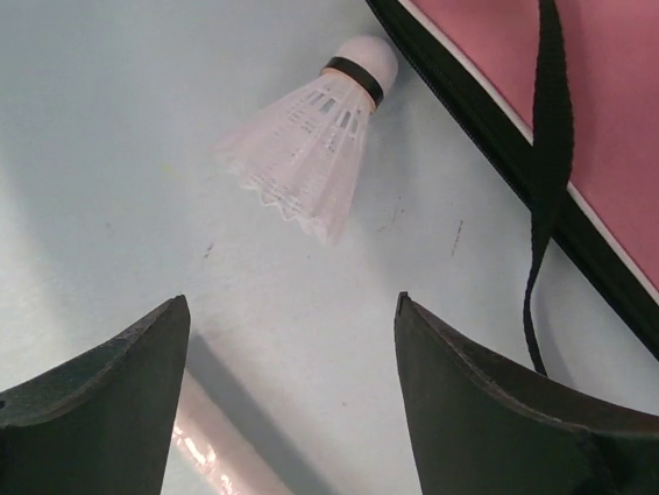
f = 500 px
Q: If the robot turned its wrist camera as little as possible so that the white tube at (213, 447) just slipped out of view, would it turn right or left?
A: right
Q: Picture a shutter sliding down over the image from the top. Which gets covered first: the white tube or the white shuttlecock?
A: the white shuttlecock
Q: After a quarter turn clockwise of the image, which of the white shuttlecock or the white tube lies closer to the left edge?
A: the white tube
